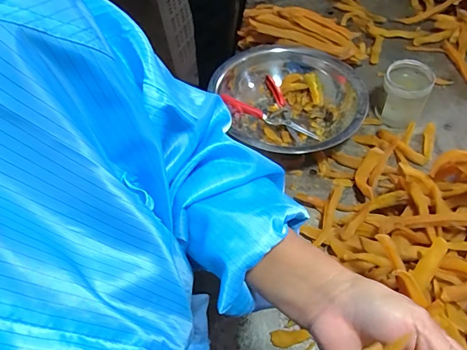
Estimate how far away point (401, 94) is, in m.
0.681
